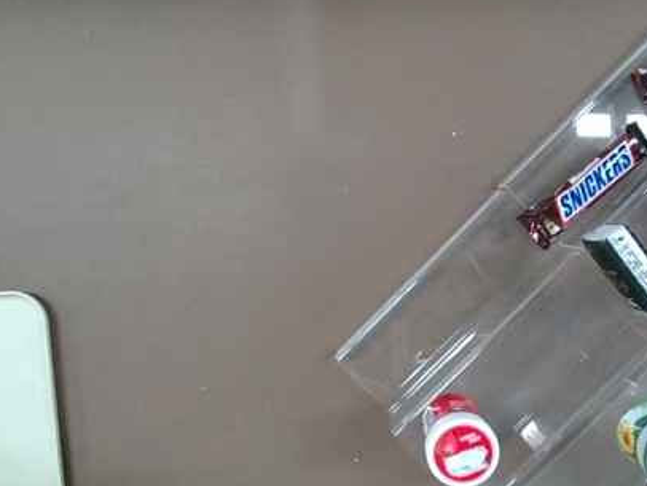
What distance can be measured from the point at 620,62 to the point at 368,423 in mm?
428

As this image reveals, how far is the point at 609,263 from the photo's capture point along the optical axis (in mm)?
450

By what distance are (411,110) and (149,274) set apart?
302 millimetres

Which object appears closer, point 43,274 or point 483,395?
point 483,395

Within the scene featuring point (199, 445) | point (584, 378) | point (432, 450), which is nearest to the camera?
point (432, 450)

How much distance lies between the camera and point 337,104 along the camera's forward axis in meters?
0.619

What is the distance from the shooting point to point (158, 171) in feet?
2.086

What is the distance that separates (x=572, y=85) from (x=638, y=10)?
93 mm

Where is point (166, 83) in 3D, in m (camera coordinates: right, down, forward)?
(-0.148, -0.151, 0.634)

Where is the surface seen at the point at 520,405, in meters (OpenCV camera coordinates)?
(0.192, 0.159, 0.595)

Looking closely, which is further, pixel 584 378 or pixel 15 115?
pixel 15 115

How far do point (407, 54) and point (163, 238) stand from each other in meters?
0.295

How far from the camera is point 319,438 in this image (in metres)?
0.624

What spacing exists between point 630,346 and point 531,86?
27.0 cm

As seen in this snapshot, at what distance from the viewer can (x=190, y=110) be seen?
632 millimetres

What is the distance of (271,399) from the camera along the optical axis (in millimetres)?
630

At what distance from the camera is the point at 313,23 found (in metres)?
0.620

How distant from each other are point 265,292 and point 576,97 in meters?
0.356

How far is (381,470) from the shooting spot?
2.032ft

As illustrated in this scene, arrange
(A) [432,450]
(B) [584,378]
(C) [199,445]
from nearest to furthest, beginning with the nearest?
(A) [432,450] < (B) [584,378] < (C) [199,445]

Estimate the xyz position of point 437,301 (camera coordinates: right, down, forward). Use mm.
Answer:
(112, 58, 614)

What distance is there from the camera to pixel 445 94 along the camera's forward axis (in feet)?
2.007

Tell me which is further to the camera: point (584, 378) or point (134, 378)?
point (134, 378)
